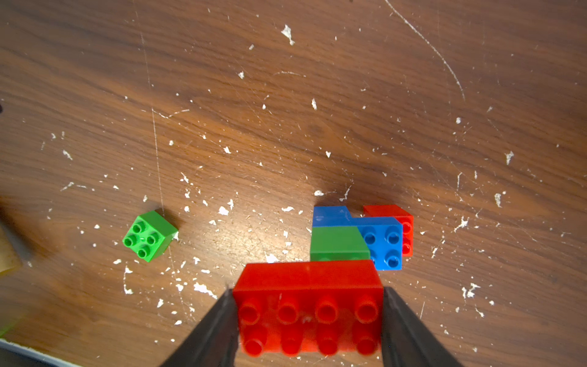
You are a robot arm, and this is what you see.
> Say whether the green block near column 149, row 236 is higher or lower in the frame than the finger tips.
higher
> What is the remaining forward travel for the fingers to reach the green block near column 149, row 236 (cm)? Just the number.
8.8
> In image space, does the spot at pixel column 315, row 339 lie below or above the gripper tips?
below
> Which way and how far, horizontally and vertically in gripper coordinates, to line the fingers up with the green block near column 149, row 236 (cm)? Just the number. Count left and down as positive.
[14.5, 3.7]
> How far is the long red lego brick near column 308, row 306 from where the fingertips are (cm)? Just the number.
1.3
